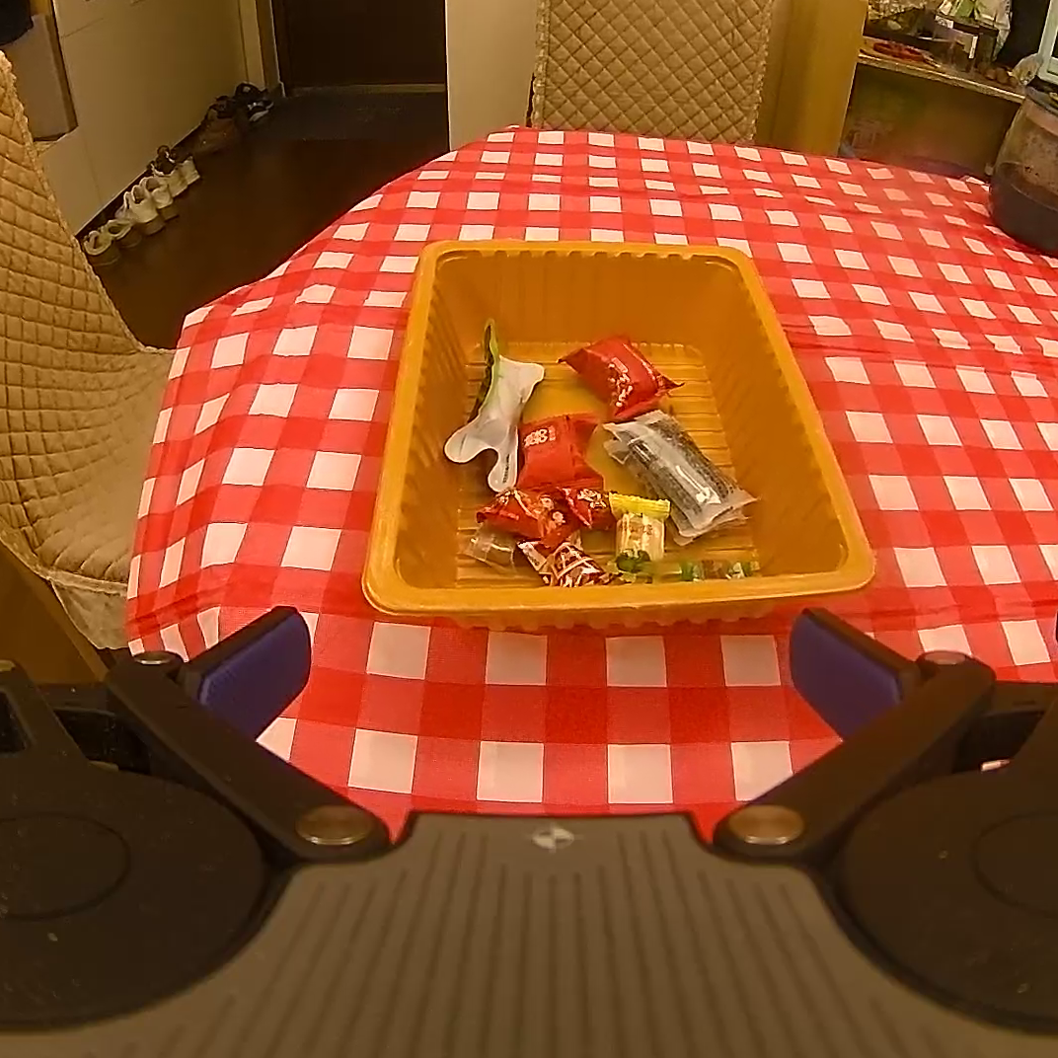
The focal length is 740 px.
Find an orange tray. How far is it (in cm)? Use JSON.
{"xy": [694, 307], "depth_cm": 48.3}
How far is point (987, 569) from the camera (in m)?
0.37
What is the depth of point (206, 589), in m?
0.35
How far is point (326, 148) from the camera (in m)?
2.55
